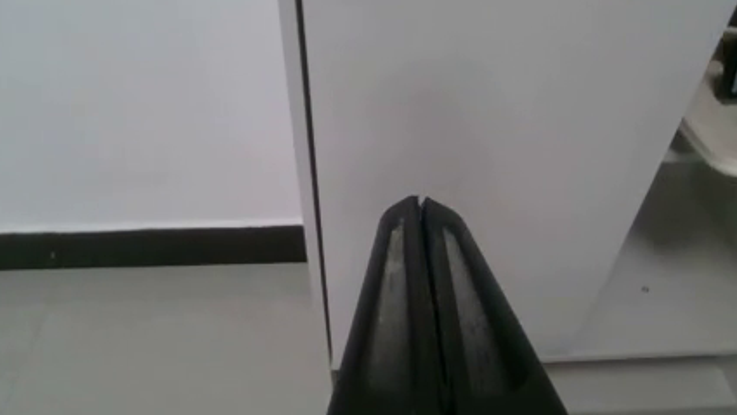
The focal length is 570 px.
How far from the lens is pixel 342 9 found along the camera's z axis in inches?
10.67

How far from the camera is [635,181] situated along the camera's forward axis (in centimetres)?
35.5

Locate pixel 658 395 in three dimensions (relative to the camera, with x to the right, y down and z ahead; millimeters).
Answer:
(322, 209, 607)

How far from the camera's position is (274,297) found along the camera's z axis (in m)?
0.678

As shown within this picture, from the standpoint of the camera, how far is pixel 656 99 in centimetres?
31.4

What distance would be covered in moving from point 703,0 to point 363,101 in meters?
0.175

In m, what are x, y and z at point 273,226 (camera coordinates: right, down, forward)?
(-0.117, 0.024, 0.674)

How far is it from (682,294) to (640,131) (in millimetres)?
299

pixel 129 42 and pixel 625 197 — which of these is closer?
pixel 625 197

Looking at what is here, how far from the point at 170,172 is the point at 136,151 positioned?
0.042 meters

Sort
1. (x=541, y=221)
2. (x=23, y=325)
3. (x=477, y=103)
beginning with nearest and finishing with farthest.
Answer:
(x=477, y=103)
(x=541, y=221)
(x=23, y=325)

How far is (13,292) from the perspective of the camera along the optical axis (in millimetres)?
682

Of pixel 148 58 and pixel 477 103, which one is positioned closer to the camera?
pixel 477 103

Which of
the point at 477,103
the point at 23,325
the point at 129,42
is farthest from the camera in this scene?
the point at 23,325

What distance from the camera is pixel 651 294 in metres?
0.548

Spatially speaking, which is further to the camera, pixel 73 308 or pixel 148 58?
pixel 73 308

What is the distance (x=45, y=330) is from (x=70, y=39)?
0.340 metres

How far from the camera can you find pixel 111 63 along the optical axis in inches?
21.37

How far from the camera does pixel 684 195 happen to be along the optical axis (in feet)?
2.054

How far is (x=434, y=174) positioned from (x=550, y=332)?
21.4 centimetres

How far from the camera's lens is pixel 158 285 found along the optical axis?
689 millimetres

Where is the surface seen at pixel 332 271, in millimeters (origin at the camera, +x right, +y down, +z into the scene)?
(-27, 46, 395)

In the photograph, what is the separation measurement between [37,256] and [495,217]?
58.0 cm
